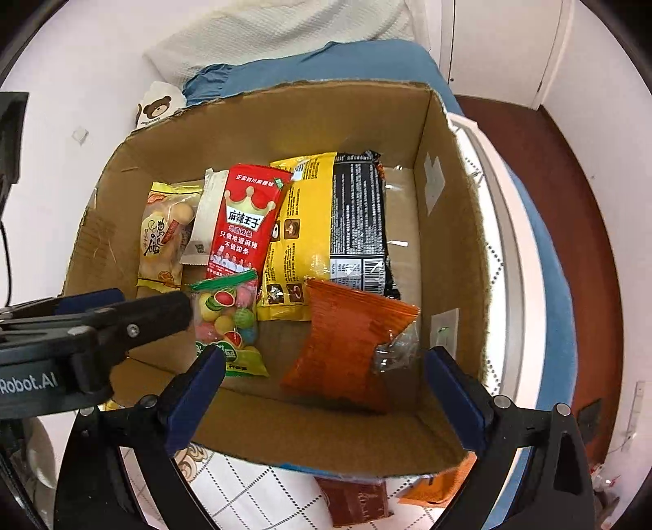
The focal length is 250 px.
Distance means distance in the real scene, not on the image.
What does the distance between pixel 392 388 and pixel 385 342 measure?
55mm

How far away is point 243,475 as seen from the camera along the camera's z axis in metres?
0.195

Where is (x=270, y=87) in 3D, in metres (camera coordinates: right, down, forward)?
(-0.045, -0.157, 0.163)

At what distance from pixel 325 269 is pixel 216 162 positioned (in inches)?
7.26

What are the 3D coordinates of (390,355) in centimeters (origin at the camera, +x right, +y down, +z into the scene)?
(5.4, 6.4, 19.1)

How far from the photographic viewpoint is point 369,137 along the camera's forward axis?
8.11 inches

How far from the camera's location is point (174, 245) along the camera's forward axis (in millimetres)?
227

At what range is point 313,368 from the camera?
16.5 cm

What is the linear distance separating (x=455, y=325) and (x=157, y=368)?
10.96 inches

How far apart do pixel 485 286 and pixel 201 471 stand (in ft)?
1.124

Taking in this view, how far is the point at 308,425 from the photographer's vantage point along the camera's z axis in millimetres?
140

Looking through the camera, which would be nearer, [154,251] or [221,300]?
[221,300]

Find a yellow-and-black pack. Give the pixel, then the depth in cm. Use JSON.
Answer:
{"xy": [326, 228], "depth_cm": 19.4}

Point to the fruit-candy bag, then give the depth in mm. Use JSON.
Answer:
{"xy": [228, 322], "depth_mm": 189}

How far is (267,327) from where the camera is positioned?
0.213m

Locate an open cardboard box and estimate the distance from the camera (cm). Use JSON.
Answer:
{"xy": [448, 253], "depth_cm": 14.9}

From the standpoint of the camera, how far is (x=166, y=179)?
0.270 metres

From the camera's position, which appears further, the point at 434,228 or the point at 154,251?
the point at 154,251

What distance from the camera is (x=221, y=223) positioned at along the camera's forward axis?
21.0 centimetres

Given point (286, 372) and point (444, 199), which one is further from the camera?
point (286, 372)

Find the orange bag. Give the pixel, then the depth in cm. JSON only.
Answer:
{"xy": [350, 347], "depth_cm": 15.7}

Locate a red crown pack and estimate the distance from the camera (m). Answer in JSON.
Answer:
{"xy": [244, 220], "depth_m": 0.203}
